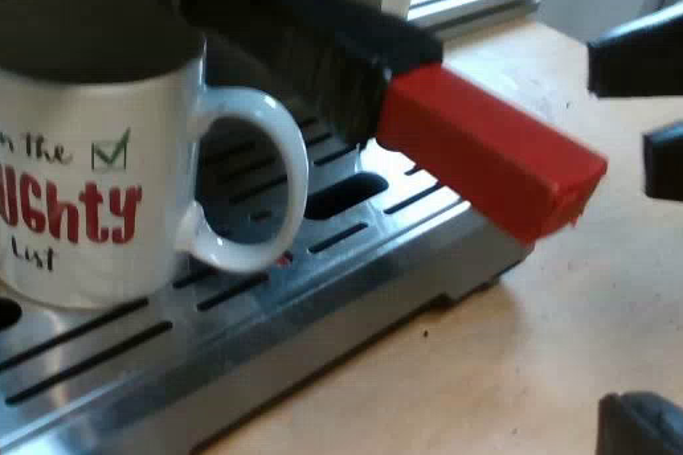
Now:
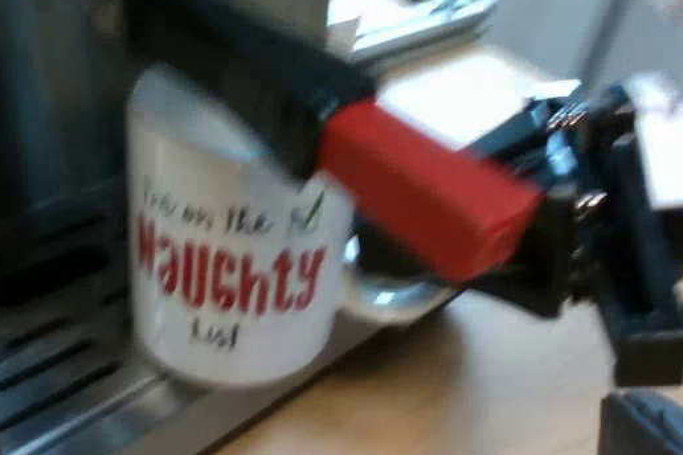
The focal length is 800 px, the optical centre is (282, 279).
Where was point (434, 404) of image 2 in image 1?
[487, 373]
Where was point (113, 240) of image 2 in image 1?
hidden
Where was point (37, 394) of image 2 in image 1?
[93, 350]
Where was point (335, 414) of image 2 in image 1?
[386, 380]
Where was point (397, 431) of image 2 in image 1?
[449, 399]
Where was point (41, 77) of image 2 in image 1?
hidden
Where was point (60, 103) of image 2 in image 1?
hidden
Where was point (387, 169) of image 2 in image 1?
[452, 129]
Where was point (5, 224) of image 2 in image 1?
hidden
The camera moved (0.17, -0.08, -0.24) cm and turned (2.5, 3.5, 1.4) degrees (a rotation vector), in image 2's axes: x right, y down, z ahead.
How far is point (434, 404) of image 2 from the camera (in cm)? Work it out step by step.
Match in image 1: (487, 373)
Lens distortion: small
Without the rotation = (487, 373) rotated by (-2.5, -3.5, -1.4) degrees = (439, 403)
Parallax in x = 439 - 434 = 5 px, too small to triangulate
Estimated depth ≈ 38.5 cm
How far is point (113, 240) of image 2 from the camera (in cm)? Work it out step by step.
Match in image 1: hidden, so can't triangulate
Estimated depth ≈ 35.4 cm
